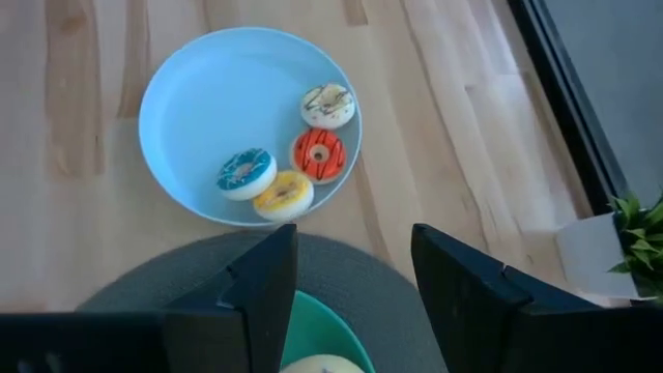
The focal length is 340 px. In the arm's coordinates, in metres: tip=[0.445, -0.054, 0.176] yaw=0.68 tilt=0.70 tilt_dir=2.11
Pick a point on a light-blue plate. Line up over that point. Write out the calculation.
Light-blue plate: at (198, 104)
Going straight down, the gripper lands at: (318, 278)
Offset right in the picture ≈ -0.111 m
Offset up in the picture ≈ 0.149 m
Picture right, in the arm's axes = (cos(yaw), sin(yaw)) = (cos(0.68), sin(0.68)) = (0.778, 0.629)
Picture up, in the arm's axes = (-sin(yaw), cos(yaw)) = (-0.629, 0.778)
Move = offset right × picture right + offset up × picture up = -0.111 × (0.778, 0.629) + 0.149 × (-0.629, 0.778) = (-0.180, 0.046) m
New position = tip + move = (0.445, -0.054) + (-0.180, 0.046) = (0.265, -0.008) m
Length of the move = √((-0.180)² + 0.046²) = 0.186 m
Already lined up (within 0.02 m)? 0.186 ≥ 0.02, so no
